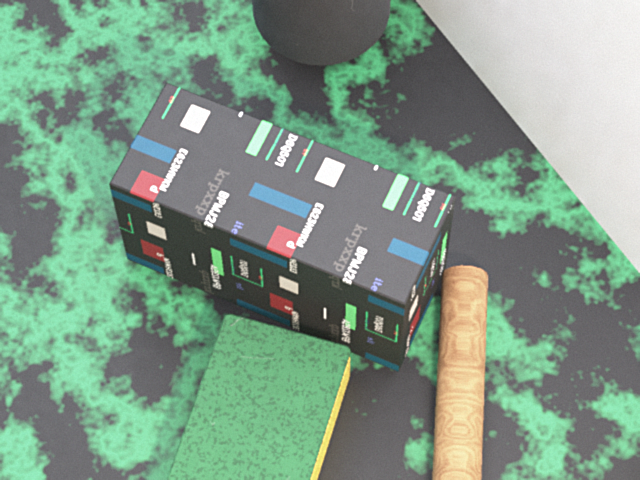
Prompt: Along the viewing direction, how far away is the box located at (x=282, y=225)? No need to be exact.
Response: approximately 88 cm

Prompt: Please tell me the depth of the spot at pixel (x=306, y=416) as seen from the camera. No need to be exact.
Response: approximately 90 cm

Prompt: Need depth of the spot at pixel (x=15, y=218) from the camera. No need to be exact.
Response: approximately 99 cm

Prompt: Quick one: depth of the spot at pixel (x=208, y=375)? No need to be exact.
Response: approximately 91 cm

Prompt: How far back from the lens is the spot at pixel (x=231, y=319)? No need to be exact.
Response: approximately 92 cm

